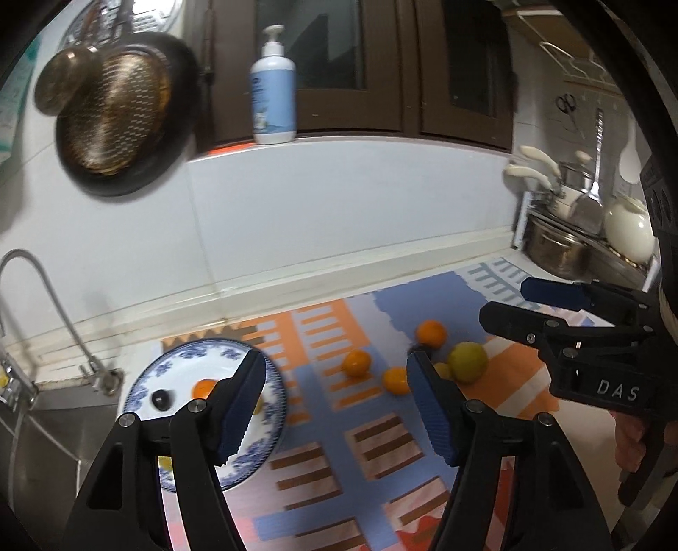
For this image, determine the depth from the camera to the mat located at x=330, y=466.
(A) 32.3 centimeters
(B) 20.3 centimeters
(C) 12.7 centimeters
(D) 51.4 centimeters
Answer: (B) 20.3 centimeters
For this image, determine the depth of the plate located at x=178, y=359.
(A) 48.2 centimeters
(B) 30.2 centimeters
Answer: (B) 30.2 centimeters
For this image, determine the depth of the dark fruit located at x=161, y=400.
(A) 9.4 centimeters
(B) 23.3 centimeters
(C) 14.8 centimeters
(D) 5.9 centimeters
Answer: (B) 23.3 centimeters
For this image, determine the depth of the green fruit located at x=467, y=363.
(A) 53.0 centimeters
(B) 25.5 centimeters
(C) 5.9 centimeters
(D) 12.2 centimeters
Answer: (B) 25.5 centimeters
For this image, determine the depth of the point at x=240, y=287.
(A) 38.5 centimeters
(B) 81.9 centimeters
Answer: (A) 38.5 centimeters
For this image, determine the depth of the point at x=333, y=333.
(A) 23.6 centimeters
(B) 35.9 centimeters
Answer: (B) 35.9 centimeters
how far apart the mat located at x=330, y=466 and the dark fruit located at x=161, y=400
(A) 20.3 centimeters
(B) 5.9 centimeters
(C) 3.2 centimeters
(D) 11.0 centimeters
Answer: (A) 20.3 centimeters
